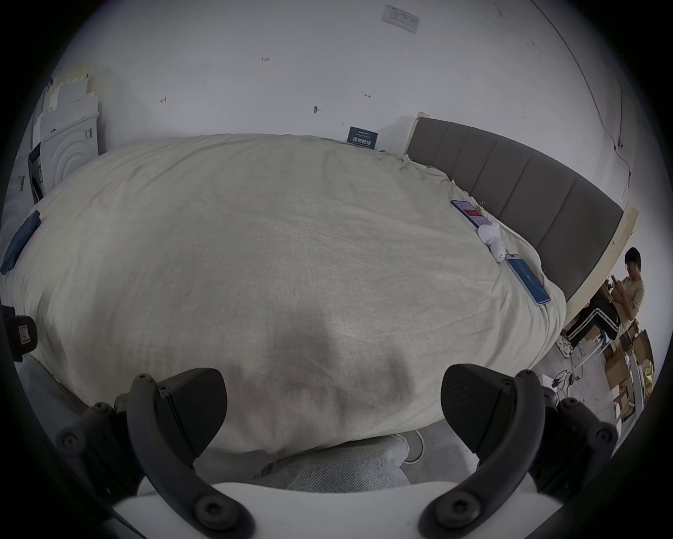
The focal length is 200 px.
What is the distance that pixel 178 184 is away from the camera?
0.276 metres

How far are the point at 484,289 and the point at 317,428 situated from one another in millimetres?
294

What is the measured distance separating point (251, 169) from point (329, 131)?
2.815 feet

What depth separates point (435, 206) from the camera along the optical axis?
44.5cm

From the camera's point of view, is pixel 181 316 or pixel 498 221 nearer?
pixel 181 316

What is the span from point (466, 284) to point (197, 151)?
74.2cm

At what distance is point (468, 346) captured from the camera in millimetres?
177

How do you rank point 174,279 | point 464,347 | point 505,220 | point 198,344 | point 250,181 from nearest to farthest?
point 198,344 → point 174,279 → point 464,347 → point 250,181 → point 505,220

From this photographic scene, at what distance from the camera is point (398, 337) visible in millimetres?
171

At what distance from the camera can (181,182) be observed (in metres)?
0.285

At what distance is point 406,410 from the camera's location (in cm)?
13.4

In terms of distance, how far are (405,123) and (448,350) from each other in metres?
1.323

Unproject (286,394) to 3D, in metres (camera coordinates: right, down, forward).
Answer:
(-0.035, 0.087, 0.120)

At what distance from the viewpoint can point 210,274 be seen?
169 mm

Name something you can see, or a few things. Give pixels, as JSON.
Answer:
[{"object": "grey padded headboard", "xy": [517, 188]}]

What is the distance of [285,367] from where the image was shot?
0.431ft

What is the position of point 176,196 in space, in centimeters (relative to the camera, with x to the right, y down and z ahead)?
(-26.9, -12.3, 24.8)

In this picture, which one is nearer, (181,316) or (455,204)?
(181,316)
